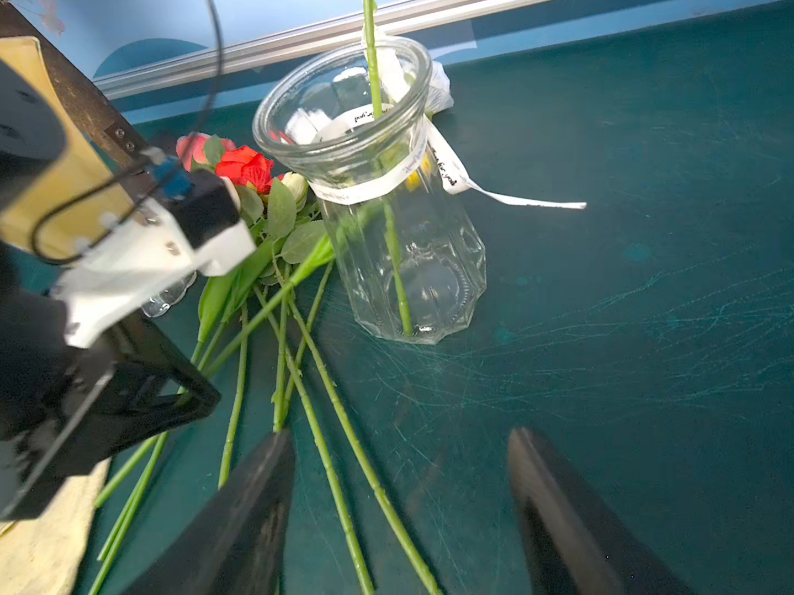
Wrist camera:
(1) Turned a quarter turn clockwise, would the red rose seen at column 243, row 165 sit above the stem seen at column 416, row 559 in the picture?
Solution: Yes
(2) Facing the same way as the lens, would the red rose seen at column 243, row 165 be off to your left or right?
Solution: Left
